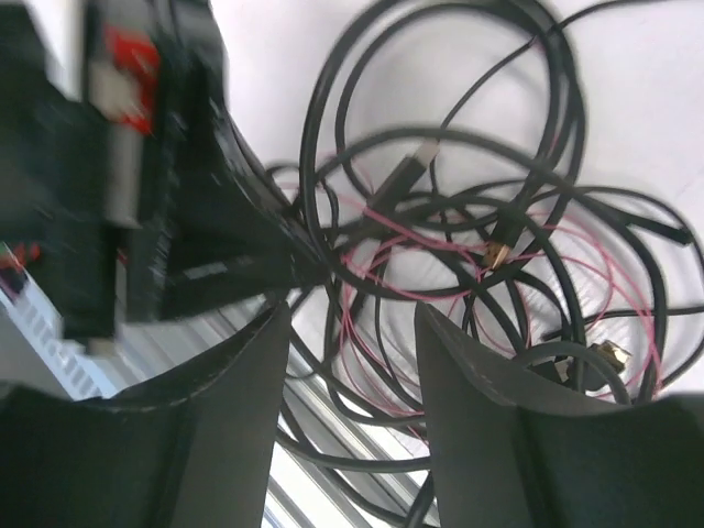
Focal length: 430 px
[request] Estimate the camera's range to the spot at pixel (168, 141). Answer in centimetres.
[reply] About 9.7cm
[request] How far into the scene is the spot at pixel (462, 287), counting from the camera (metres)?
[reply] About 0.225m
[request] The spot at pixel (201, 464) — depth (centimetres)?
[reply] About 6.6cm
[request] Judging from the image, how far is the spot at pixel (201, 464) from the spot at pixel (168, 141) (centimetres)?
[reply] About 7.0cm
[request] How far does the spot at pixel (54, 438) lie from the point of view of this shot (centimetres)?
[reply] About 3.9cm
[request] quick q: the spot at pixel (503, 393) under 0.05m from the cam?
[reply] No
